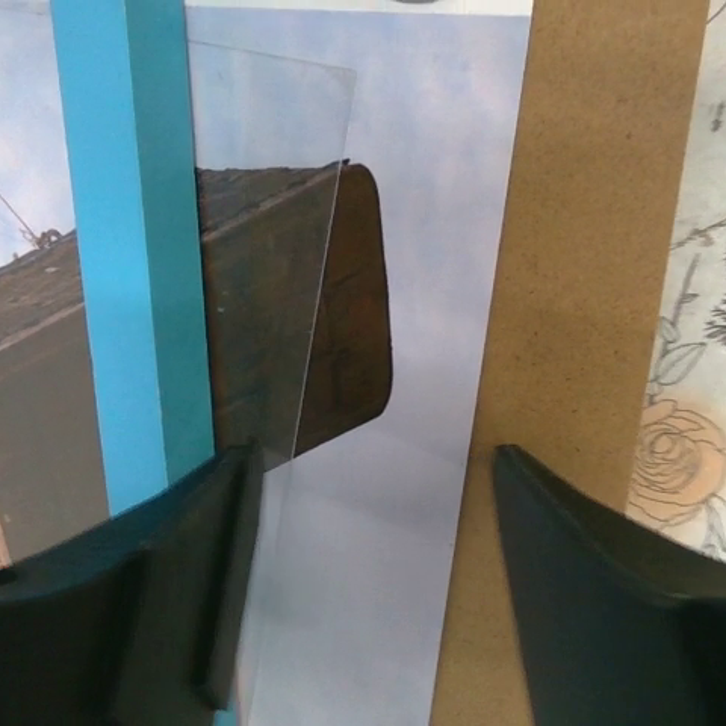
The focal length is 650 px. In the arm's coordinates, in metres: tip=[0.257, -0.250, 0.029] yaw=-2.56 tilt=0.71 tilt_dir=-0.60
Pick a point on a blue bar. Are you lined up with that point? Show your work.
Blue bar: pixel (129, 227)
Where the gripper would land if lowered vertically: (395, 434)
Offset right in the picture ≈ -0.053 m
Offset up in the picture ≈ 0.050 m
Picture right, in the arm's axes = (cos(yaw), sin(yaw)) = (cos(-2.56), sin(-2.56)) = (-0.836, -0.549)
Picture up, in the arm's axes = (-sin(yaw), cos(yaw)) = (0.549, -0.836)
Move = offset right × picture right + offset up × picture up = -0.053 × (-0.836, -0.549) + 0.050 × (0.549, -0.836) = (0.072, -0.013) m
New position = tip + move = (0.257, -0.250) + (0.072, -0.013) = (0.329, -0.263) m
Length of the move = √(0.072² + (-0.013)²) = 0.073 m
Lined up (within 0.02 m)? 0.073 ≥ 0.02, so no
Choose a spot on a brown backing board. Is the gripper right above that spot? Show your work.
Brown backing board: pixel (590, 227)
Where the gripper would land if lowered vertically: (395, 434)
Offset right in the picture ≈ 0.042 m
Offset up in the picture ≈ 0.050 m
Picture right, in the arm's axes = (cos(yaw), sin(yaw)) = (cos(-2.56), sin(-2.56)) = (-0.836, -0.549)
Picture up, in the arm's axes = (-sin(yaw), cos(yaw)) = (0.549, -0.836)
Move = offset right × picture right + offset up × picture up = 0.042 × (-0.836, -0.549) + 0.050 × (0.549, -0.836) = (-0.008, -0.065) m
New position = tip + move = (0.257, -0.250) + (-0.008, -0.065) = (0.249, -0.315) m
Length of the move = √((-0.008)² + (-0.065)²) = 0.065 m
Lined up (within 0.02 m)? 0.065 ≥ 0.02, so no
